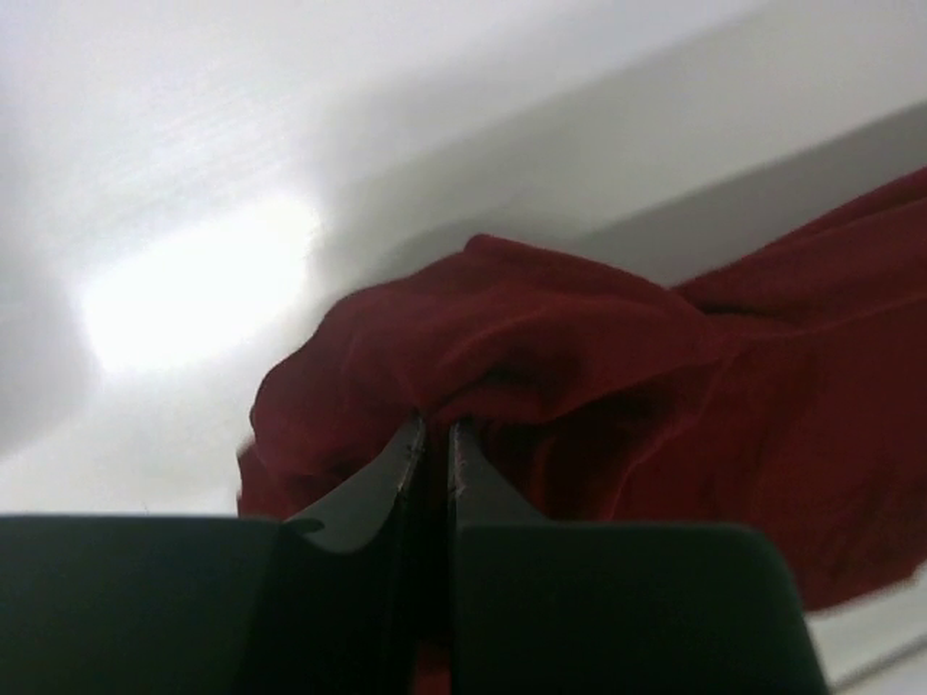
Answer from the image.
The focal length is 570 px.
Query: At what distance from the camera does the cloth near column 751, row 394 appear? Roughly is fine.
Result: Estimated at 0.25 m.
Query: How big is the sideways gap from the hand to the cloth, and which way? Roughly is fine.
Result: It comes to 0.13 m to the right.
